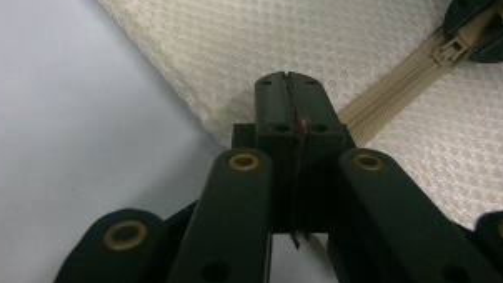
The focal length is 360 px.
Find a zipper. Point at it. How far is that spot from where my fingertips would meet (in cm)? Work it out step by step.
Where the fingertips would meet: at (282, 117), depth ≈ 11.4 cm
Zipper: at (433, 59), depth ≈ 13.1 cm
Forward = object depth − fingertip depth = 13.1 − 11.4 = 1.7 cm
Right of the fingertips ≈ 5.7 cm
Down from the fingertips ≈ -2.0 cm
Distance = √(forward² + right² + down²) = √(1.7² + 5.7² + (-2.0)²) = 6.3 cm
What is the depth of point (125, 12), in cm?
12.4
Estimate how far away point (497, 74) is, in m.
0.132
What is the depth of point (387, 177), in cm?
6.6
